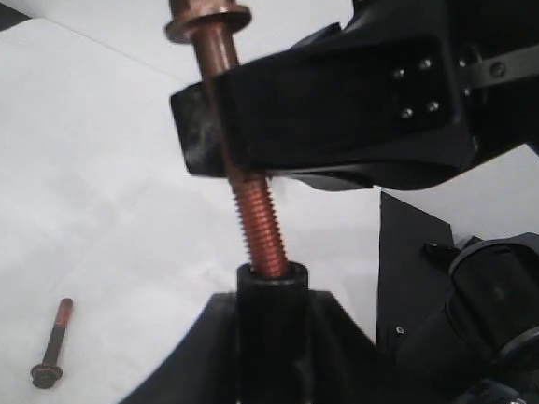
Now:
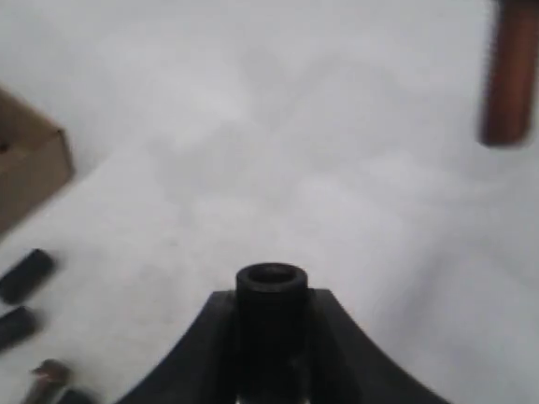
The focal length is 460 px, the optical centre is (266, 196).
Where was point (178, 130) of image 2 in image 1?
out of view
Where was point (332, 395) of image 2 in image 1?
on the gripper
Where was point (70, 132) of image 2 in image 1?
out of view
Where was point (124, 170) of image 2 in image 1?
out of view
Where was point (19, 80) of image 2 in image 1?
out of view
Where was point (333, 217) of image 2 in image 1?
[153, 316]
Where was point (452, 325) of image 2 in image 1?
hidden
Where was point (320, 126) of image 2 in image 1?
[142, 232]
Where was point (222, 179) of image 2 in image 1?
[40, 287]
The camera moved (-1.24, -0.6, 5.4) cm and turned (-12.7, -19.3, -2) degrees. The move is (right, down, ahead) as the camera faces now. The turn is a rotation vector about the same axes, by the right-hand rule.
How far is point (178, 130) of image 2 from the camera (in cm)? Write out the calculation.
In image 1: out of view, so can't triangulate
Depth ≈ 37.4 cm
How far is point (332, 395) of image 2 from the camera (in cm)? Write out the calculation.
In image 1: it moves with the camera, so can't triangulate
Depth ≈ 8.3 cm
